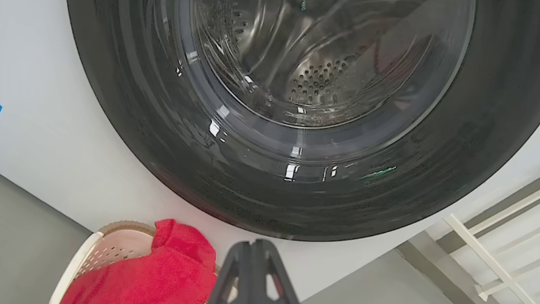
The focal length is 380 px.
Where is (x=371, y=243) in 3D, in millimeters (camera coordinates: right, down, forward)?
(137, 123, 500)

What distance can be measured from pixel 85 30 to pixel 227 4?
13.8 cm

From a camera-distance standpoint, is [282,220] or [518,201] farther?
[518,201]

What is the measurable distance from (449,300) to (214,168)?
145.5 centimetres

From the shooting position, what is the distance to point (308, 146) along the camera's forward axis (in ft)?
1.466

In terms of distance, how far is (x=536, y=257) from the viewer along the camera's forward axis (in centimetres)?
143.7

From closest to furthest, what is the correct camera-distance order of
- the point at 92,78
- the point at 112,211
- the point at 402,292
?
1. the point at 92,78
2. the point at 112,211
3. the point at 402,292

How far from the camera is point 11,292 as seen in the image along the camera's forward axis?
0.417m

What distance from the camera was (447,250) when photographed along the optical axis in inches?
60.13

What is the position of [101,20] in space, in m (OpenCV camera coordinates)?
(-0.151, -0.118, 0.341)

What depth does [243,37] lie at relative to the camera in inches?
15.98

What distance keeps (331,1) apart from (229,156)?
18.9 centimetres

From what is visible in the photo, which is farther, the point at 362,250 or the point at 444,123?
the point at 362,250

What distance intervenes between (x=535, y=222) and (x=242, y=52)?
4.738 feet

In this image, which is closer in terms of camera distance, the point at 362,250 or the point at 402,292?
the point at 362,250

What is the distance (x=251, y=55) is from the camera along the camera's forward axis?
414mm

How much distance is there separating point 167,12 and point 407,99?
0.257m

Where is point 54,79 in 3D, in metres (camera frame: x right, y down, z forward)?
(-0.232, -0.078, 0.403)

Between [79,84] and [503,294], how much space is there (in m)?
1.787

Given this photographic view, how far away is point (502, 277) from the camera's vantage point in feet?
4.674

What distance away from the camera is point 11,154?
462 mm

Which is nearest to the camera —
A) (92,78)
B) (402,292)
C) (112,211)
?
(92,78)

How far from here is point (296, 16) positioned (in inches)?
15.30
